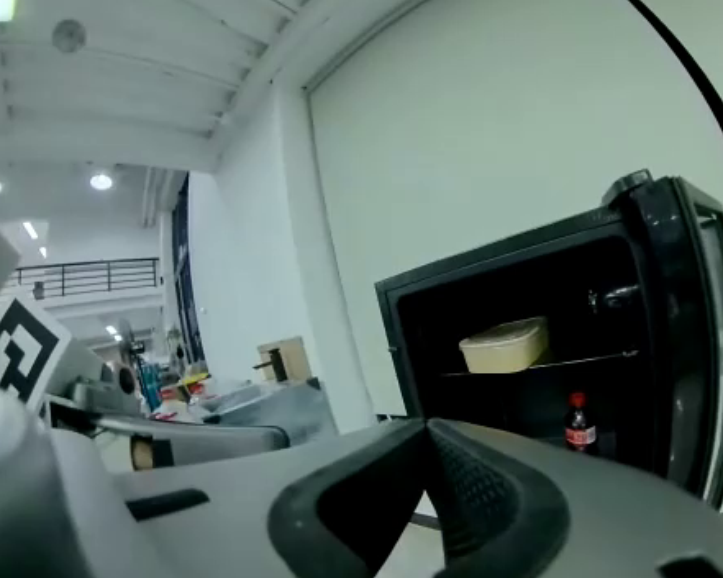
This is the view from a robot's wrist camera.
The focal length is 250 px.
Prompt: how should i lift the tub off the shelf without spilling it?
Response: grip both sides and keep it level

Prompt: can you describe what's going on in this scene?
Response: a gripper is pointed towards an open black cabinet or small fridge that has a couple of items inside. to the left there's a cluttered work area, with a railing and ceiling lights further back. the walls and ceiling are pale.

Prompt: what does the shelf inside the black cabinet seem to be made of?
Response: it's hard to be certain, but it looks like thin metal wire or glass.

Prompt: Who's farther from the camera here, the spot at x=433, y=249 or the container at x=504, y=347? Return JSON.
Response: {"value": "spot at x=433, y=249"}

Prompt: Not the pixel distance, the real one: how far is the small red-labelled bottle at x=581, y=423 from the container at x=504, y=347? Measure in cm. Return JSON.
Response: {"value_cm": 25.0}

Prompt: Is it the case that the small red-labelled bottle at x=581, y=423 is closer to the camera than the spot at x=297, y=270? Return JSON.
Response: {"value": true}

